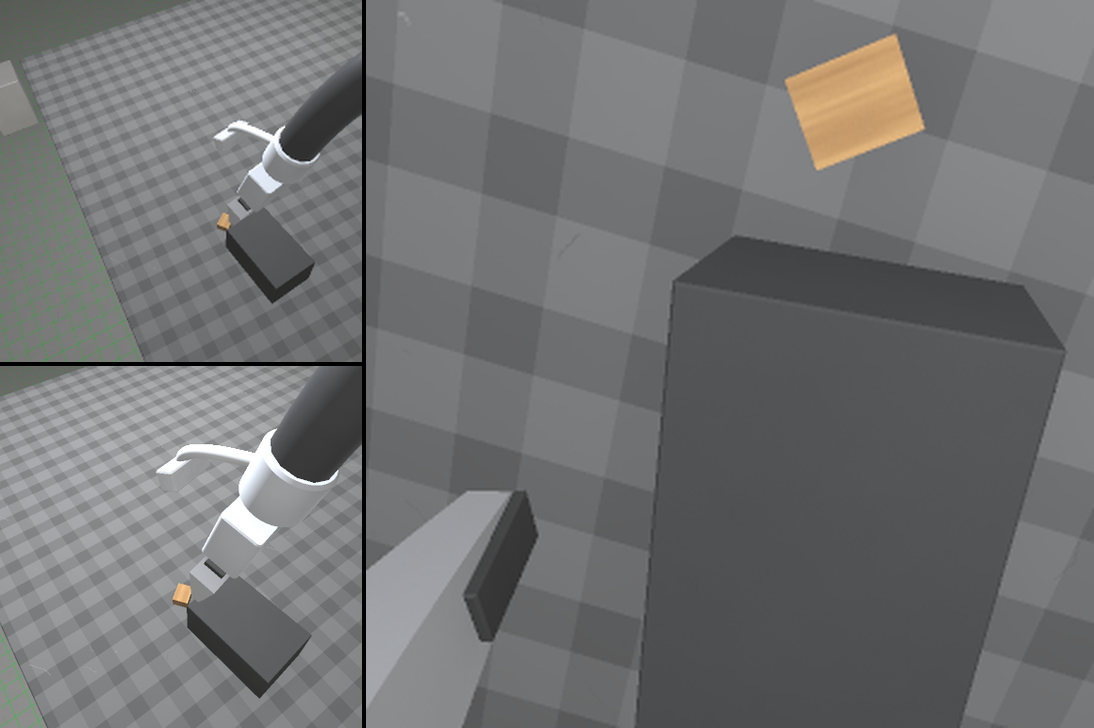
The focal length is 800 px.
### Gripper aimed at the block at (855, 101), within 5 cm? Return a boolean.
True

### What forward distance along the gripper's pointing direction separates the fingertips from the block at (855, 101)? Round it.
13 cm

